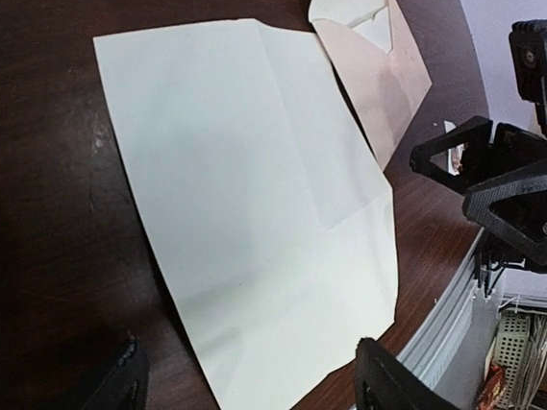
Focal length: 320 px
Which half of the photo should I crop off to remove the envelope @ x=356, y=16, right or left? Answer: right
Would a gripper starting at the left edge of the image have less or more risk of hitting the envelope than one at the right edge? Answer: less
